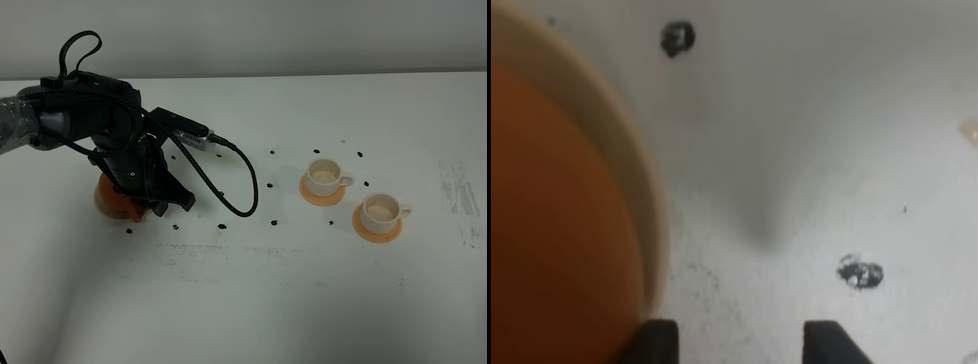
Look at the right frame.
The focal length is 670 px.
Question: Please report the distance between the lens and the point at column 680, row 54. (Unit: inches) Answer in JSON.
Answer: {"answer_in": 5.7}

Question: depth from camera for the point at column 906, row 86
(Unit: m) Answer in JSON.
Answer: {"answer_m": 0.148}

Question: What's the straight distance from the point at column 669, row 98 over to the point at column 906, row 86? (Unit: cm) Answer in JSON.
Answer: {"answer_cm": 5.2}

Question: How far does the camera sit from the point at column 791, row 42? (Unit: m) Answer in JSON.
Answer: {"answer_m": 0.145}

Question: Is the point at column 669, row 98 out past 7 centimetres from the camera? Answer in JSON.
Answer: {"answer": true}

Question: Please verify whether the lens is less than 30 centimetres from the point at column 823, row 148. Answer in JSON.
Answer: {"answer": true}

